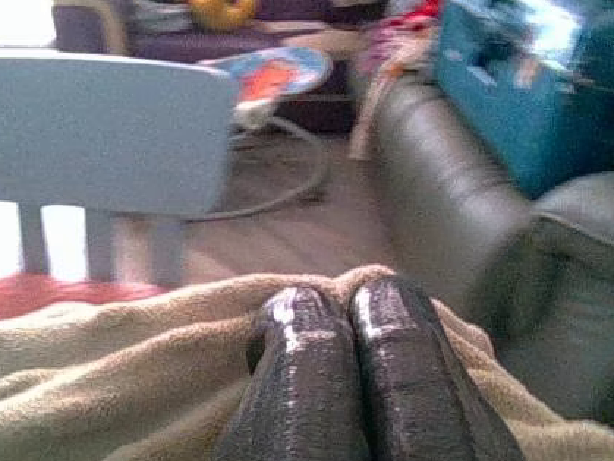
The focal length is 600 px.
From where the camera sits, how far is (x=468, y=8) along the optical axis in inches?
43.86

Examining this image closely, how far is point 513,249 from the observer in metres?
0.826

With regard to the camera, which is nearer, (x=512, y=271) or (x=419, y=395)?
(x=419, y=395)

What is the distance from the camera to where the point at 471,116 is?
1.085 m

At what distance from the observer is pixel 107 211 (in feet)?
2.585

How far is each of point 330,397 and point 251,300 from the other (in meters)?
0.058

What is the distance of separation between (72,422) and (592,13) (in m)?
0.834

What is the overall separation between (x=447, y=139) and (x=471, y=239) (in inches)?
10.75

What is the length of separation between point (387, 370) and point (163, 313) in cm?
6.8

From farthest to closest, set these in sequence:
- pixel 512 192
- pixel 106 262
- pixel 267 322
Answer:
pixel 512 192, pixel 106 262, pixel 267 322

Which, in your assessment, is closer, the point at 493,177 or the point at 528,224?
the point at 528,224

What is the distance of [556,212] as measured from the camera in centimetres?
73.4

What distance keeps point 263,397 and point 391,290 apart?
0.106 feet

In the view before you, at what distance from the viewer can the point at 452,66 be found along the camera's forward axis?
1193 mm

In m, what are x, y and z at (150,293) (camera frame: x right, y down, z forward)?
(-0.191, 0.077, 0.726)

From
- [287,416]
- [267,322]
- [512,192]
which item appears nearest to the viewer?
[287,416]

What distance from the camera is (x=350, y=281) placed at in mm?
100

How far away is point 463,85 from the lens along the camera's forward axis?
1129 millimetres

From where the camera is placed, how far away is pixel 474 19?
1088 mm

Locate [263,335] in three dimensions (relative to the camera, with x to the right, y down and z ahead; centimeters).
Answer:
(-0.6, 1.5, 8.6)

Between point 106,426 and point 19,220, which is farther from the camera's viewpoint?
point 19,220

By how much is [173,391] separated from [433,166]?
3.363 feet

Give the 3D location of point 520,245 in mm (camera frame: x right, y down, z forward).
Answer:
(290, 21, 814)
